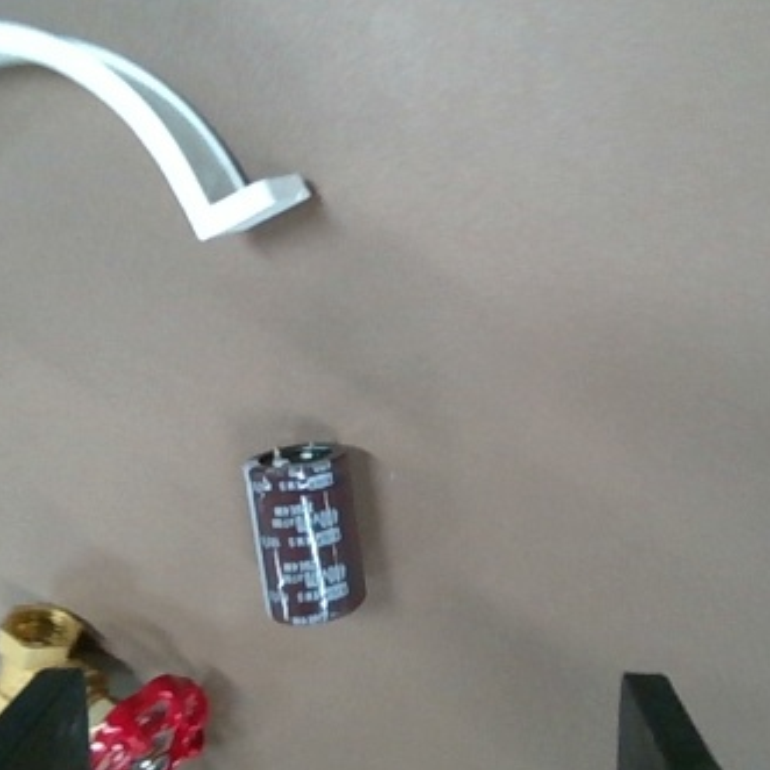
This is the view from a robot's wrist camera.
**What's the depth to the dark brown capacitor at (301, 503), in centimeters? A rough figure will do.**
Approximately 25 centimeters.

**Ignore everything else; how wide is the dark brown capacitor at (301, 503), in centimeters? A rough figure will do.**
About 3 centimeters, judging by the image.

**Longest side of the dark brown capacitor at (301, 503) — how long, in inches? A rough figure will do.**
It comes to about 2 inches.

